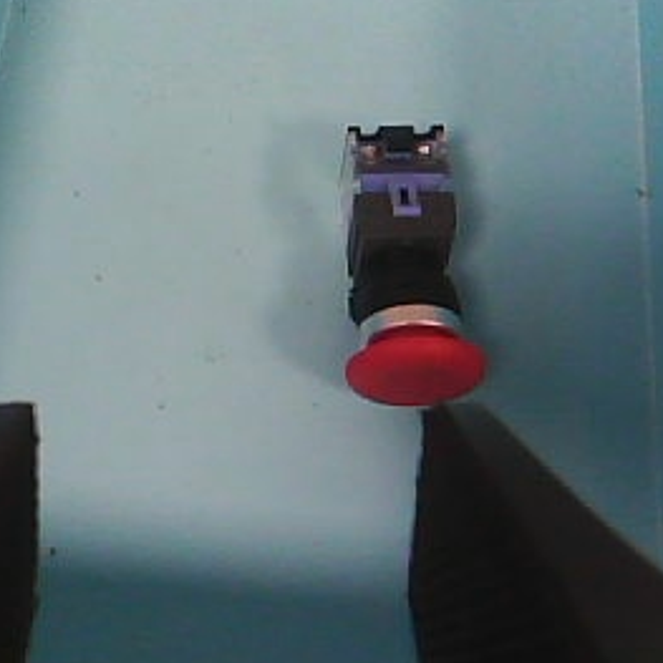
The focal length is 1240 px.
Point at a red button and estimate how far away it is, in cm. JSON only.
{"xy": [414, 364], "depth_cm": 33.3}
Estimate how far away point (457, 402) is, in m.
0.36
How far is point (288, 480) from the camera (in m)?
0.35
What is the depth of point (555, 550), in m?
0.09
